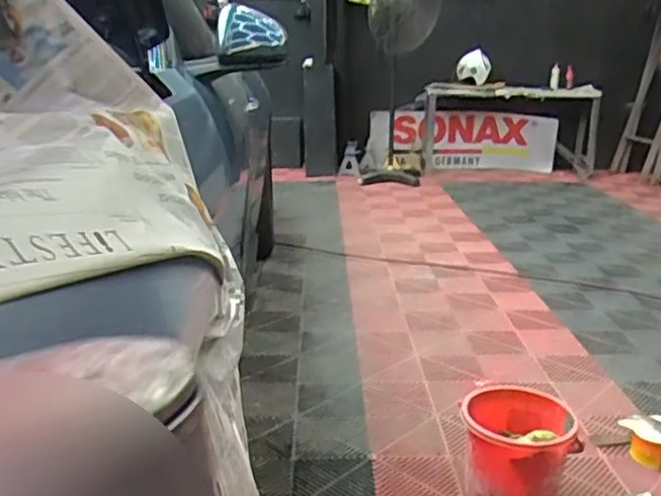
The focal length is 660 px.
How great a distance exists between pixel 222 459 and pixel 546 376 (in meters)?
1.62

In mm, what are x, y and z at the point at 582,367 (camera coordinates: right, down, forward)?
(855, 407, 2213)

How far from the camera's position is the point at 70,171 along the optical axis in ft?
1.80

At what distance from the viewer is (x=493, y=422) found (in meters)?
1.52

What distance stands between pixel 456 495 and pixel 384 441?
0.27m

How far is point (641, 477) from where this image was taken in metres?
1.63

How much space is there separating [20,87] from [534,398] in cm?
127.2

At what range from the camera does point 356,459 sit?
1.67 metres

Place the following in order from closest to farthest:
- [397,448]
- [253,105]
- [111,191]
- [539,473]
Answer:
1. [111,191]
2. [539,473]
3. [397,448]
4. [253,105]

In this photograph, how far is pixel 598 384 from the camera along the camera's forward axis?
6.900ft

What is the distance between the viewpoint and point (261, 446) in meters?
1.75

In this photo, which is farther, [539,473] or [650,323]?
[650,323]

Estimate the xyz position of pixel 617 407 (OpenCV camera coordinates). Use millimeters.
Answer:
(878, 487, 1987)

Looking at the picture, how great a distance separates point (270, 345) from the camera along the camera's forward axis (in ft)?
7.46

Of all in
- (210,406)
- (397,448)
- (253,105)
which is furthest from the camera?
(253,105)

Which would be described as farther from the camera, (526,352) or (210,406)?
(526,352)

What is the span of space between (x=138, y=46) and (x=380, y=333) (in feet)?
4.98

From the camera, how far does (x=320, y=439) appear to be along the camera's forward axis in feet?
5.75

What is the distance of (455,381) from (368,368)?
0.28 meters

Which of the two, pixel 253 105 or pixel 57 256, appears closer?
pixel 57 256

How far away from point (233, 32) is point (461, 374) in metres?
1.23

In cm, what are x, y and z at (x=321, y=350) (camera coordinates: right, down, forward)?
(-3.1, 35.4, 227.2)

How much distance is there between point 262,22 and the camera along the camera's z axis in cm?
182.7
